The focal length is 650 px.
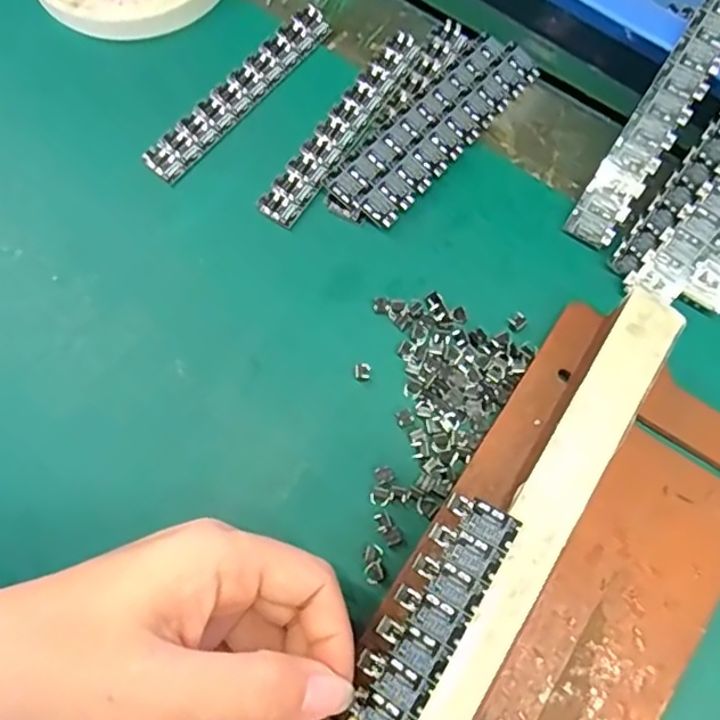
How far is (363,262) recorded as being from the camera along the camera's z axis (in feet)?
0.902

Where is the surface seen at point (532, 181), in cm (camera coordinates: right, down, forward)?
(7.6, -7.9, 28.5)

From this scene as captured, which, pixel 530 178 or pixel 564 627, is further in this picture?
pixel 530 178

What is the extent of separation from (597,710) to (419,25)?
0.298 m

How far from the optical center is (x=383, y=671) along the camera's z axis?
197 millimetres

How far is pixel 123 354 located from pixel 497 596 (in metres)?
0.172

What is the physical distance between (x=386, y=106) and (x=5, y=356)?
196 millimetres

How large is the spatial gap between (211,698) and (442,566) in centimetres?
7.7

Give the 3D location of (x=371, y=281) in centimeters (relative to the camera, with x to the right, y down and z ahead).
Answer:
(0.5, -3.3, 27.3)

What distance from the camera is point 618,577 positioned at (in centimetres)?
23.3

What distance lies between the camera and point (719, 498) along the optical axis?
24.0 cm

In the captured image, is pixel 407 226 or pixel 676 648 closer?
pixel 676 648

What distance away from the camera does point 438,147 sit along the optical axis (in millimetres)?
282

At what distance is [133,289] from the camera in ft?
0.892

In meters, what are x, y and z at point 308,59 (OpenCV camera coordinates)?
(-0.024, -0.141, 0.304)

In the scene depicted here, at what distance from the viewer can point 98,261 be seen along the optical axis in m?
0.275

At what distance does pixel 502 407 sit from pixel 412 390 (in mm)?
35

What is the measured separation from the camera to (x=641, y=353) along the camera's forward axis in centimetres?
22.2

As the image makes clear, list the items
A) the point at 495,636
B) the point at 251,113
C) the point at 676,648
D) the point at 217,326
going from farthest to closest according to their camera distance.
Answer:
1. the point at 251,113
2. the point at 217,326
3. the point at 676,648
4. the point at 495,636

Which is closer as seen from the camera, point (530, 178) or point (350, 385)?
point (350, 385)

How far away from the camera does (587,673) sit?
0.224 meters

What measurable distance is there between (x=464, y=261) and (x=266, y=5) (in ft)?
0.542

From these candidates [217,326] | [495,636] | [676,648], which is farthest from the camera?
[217,326]
